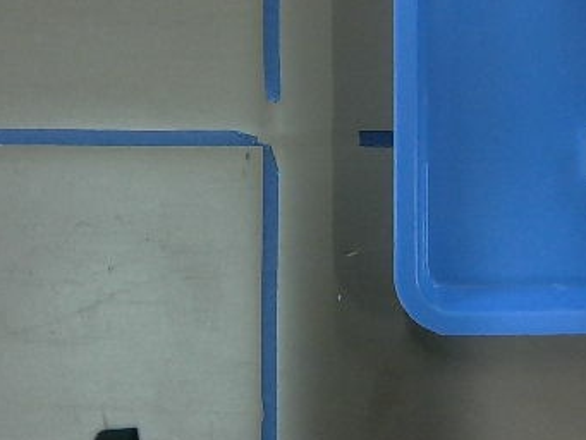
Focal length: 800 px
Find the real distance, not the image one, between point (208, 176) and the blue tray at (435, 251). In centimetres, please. approx. 15.1 cm
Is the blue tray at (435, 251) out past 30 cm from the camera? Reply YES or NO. YES
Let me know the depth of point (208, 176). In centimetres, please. approx. 50.5 cm
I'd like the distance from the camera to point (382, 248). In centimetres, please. approx. 51.3 cm
